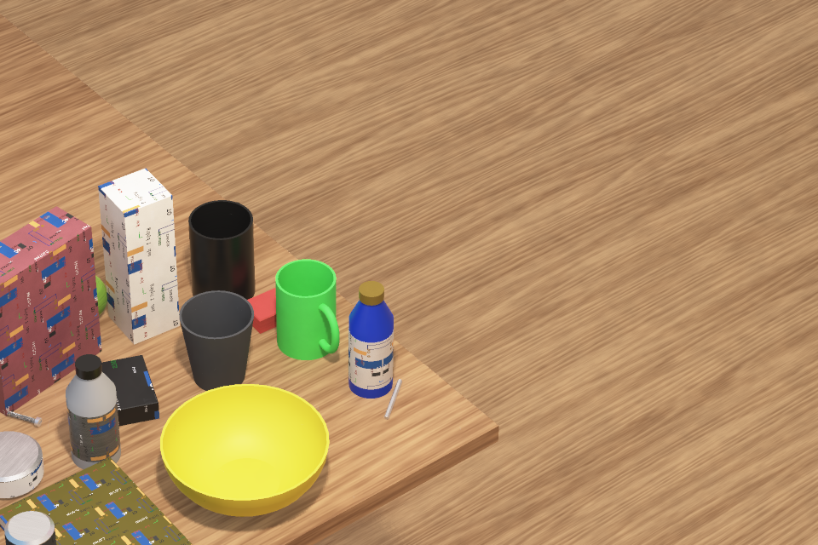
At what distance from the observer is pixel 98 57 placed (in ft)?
16.126

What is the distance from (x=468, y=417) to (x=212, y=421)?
310 mm

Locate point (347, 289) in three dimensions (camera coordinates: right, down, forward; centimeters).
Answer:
(-11.2, 3.2, 435.9)

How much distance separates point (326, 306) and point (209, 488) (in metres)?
0.278

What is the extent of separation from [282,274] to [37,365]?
31.9 cm

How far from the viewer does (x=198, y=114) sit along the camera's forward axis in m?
4.768

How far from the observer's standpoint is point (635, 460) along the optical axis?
402.9cm

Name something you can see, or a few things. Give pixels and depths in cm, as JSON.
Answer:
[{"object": "bottle", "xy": [92, 414], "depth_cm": 277.1}, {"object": "bowl", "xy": [244, 449], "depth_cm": 285.2}]

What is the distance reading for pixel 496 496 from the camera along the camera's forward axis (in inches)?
155.77

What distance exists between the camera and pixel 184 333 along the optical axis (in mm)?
2889

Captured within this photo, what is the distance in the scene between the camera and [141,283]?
2.951 meters

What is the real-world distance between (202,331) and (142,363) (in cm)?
8.2

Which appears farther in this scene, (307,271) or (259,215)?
(259,215)

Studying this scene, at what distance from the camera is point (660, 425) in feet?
13.438

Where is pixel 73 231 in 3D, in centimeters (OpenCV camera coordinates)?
(-39.7, -4.9, 285.9)

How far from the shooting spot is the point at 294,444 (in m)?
2.839

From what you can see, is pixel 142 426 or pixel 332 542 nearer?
pixel 142 426

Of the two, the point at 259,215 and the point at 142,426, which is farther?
the point at 259,215
